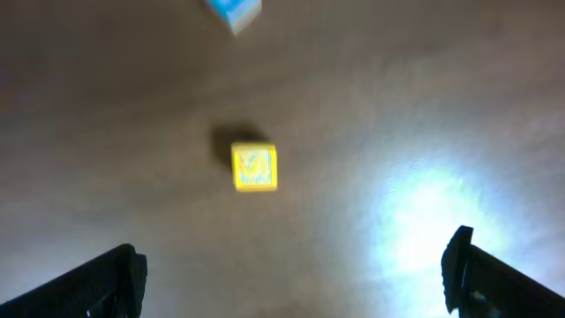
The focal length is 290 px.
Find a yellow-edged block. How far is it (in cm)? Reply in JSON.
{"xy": [253, 155], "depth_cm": 20.9}
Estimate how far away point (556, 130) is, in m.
0.254
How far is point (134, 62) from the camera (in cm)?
22.3
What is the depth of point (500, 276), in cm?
7.0
